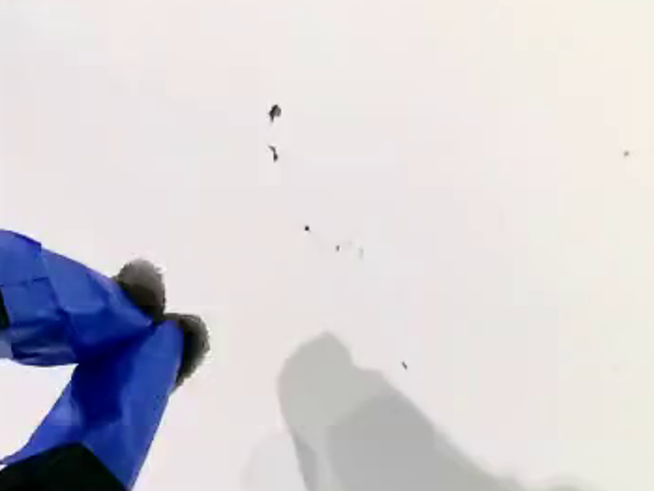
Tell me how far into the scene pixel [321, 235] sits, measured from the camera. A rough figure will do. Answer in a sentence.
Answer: The distance from the camera to pixel [321, 235] is 15 cm.
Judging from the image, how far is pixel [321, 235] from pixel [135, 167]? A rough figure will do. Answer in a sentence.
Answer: Taking depth into account, pixel [321, 235] and pixel [135, 167] are 8 cm apart.
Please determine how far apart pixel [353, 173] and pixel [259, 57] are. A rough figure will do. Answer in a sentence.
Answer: Between pixel [353, 173] and pixel [259, 57], the distance is 4 cm.
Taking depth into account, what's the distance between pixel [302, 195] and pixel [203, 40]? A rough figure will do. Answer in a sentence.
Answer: Measured point to point, pixel [302, 195] and pixel [203, 40] are 6 cm apart.
